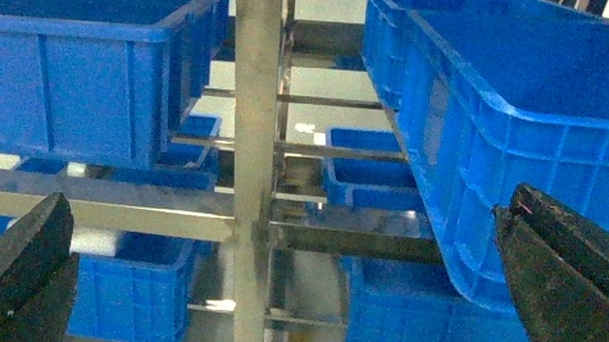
> Approach-axis distance from fingertips to the blue tray near (480,140), please. Give it in cm.
25.8 centimetres
> quick check: the blue tray near (480,140) left or right of the tool tip
right
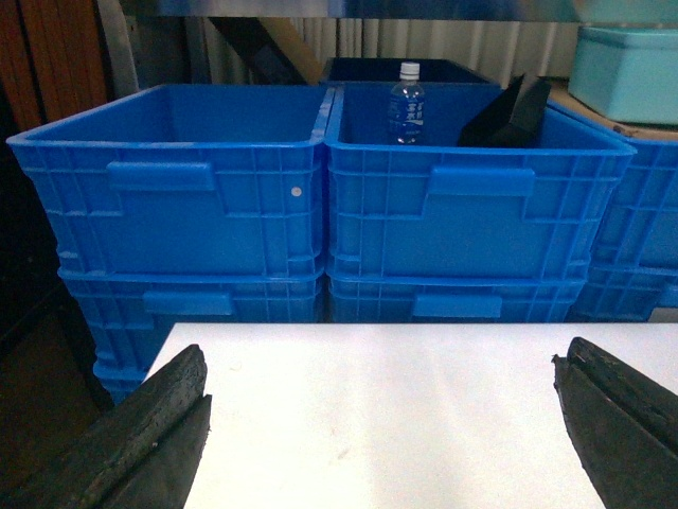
> Approach-axis distance from fingertips to the big dark-blue crate near (361,299), please. Give it in cm.
34.7 centimetres
